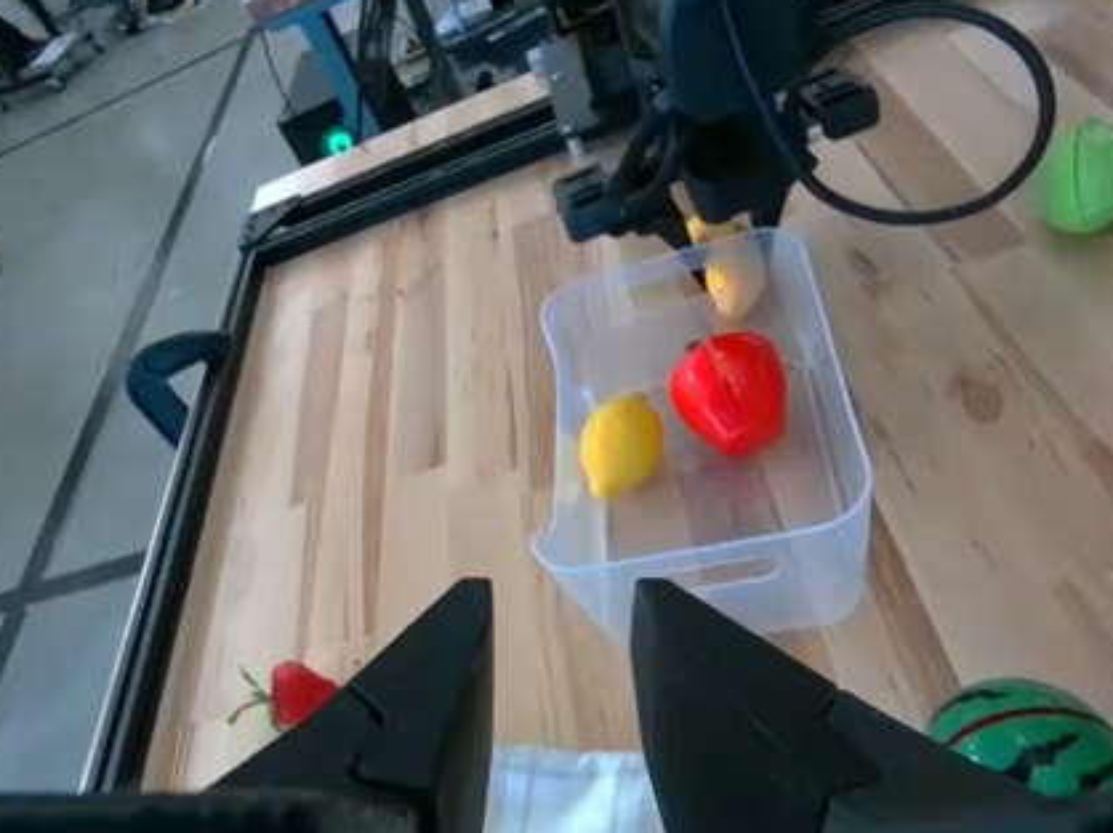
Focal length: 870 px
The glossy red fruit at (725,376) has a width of 5.5 cm.
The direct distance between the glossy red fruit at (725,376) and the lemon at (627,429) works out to 6.0 cm.
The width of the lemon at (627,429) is 4.4 cm.
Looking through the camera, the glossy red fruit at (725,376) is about 44.3 cm away.
